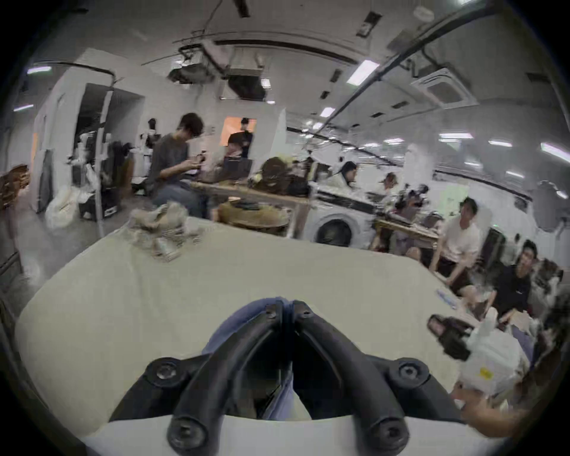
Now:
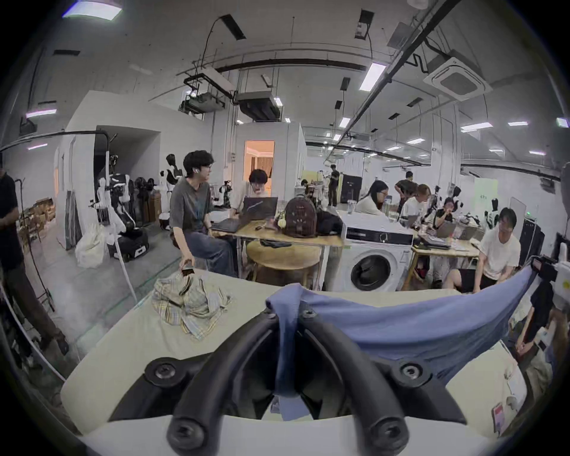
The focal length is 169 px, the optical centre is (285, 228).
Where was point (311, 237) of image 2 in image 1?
[282, 195]
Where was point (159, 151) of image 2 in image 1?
[141, 115]
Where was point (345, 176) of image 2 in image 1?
[319, 164]
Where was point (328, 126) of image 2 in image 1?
[311, 114]
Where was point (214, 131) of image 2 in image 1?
[198, 103]
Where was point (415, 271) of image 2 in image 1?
[377, 248]
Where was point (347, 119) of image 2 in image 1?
[331, 109]
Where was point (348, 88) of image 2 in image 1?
[337, 81]
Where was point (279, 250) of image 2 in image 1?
[249, 212]
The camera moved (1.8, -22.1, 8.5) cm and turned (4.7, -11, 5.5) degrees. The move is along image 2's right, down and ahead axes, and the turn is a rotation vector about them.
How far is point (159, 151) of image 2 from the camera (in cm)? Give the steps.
Match in image 1: (141, 115)
Lens distortion: too large to triangulate
Depth by eye ≈ 329.8 cm
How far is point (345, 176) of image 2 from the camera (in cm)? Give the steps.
Match in image 1: (319, 164)
Lens distortion: small
Without the rotation = (319, 164) rotated by (-4.7, 11, -5.5) degrees = (347, 172)
Parallax in y = 172 - 176 = -4 px, too small to triangulate
Depth by eye ≈ 661.9 cm
